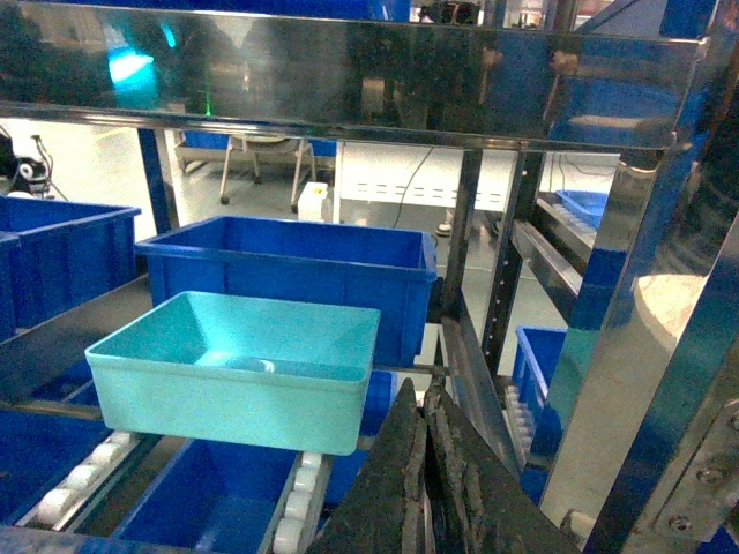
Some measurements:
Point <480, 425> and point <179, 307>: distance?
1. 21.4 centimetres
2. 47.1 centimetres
2. 47.1 centimetres
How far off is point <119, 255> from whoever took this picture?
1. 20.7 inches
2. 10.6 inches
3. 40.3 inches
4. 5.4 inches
3. 40.3 inches
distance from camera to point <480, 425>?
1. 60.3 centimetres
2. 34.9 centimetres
1. 60.3 centimetres
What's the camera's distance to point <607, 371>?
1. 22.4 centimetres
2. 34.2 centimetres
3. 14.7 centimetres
1. 22.4 centimetres
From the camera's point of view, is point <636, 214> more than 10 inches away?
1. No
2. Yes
1. No
